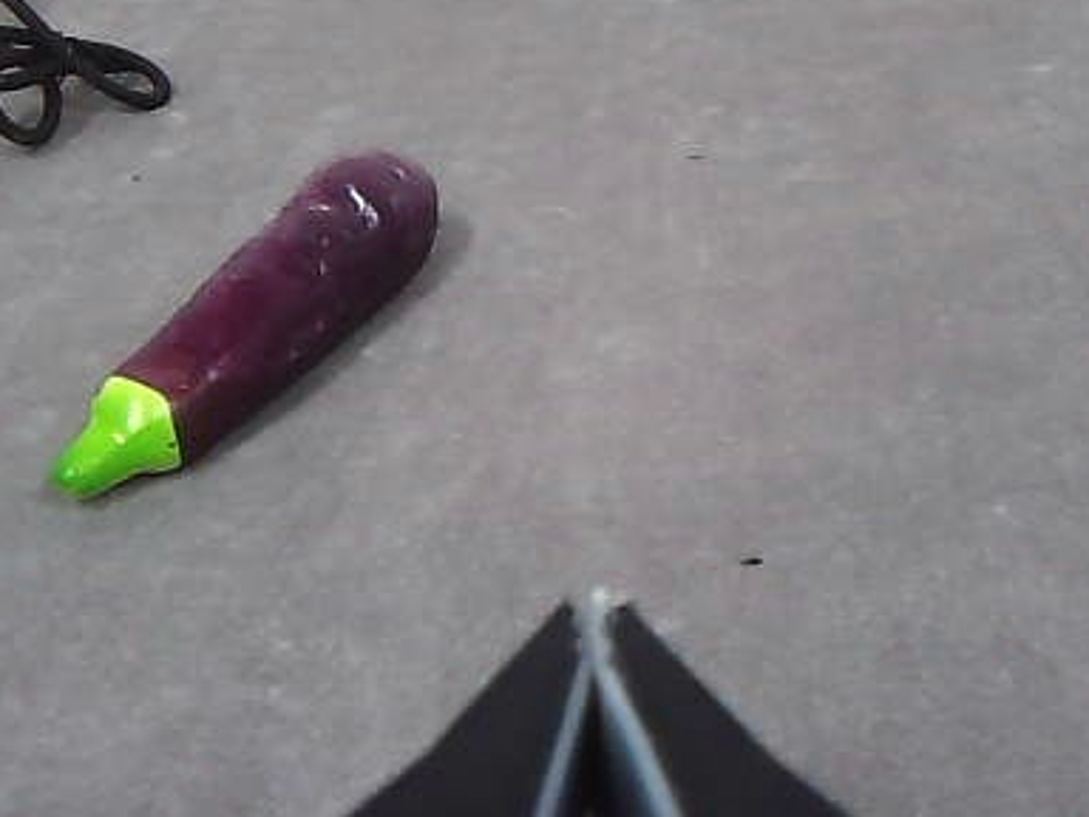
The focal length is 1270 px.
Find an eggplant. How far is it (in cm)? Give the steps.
Location: (344, 245)
Edges: (199, 286), (292, 381)
Size in the image = sqrt((292 - 199)^2 + (381 - 286)^2) = 133 px
Real size: about 3.7 cm
Depth = focal length * real size / size in the image = 1270 * 3.7 / 133 = 35.3 cm
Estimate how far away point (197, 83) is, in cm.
59.8
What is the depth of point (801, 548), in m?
0.314
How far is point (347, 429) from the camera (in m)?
0.363
